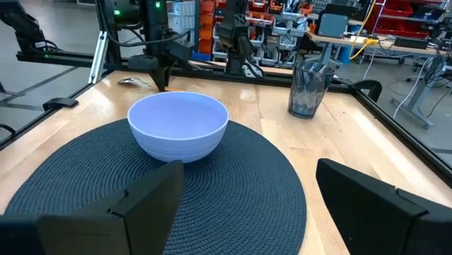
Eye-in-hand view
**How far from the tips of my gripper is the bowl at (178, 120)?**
31.7 cm

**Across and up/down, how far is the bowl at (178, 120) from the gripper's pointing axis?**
9.8 cm to the left; 7.3 cm down

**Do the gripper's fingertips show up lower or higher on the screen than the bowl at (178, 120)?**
lower

